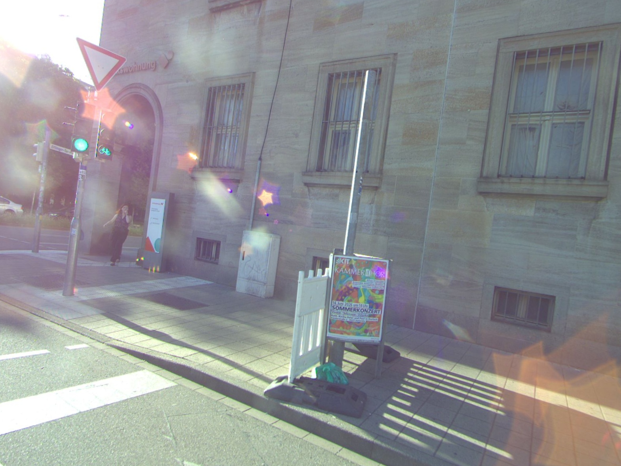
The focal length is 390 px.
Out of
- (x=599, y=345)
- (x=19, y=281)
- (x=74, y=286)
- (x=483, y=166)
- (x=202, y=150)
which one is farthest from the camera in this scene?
(x=202, y=150)

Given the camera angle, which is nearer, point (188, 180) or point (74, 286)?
point (74, 286)

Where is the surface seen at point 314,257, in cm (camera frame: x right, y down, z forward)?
(7, 47, 794)

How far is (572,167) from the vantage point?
19.0ft

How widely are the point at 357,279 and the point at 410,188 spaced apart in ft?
11.0

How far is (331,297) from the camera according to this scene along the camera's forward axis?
4127 mm

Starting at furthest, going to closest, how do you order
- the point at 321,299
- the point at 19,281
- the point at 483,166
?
the point at 19,281 → the point at 483,166 → the point at 321,299

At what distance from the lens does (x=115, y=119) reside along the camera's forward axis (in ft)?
22.3

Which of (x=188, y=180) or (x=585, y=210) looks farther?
(x=188, y=180)

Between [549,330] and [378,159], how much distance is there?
382 centimetres

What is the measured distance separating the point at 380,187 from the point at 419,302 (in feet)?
6.90

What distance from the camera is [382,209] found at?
23.7 ft

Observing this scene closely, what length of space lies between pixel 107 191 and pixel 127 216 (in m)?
2.39

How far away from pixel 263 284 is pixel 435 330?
11.4ft

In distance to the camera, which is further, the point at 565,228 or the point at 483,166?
the point at 483,166

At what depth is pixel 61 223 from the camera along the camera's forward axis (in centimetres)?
2173

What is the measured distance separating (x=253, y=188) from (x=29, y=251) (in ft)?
27.3

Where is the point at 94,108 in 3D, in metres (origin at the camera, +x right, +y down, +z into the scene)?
(-3.59, -1.98, 6.49)

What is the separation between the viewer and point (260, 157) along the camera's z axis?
8.76 m

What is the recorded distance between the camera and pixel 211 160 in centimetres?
993

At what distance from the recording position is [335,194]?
774 cm

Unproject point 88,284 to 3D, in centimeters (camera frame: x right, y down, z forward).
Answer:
(-445, 100, 773)

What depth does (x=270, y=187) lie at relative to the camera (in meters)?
8.57
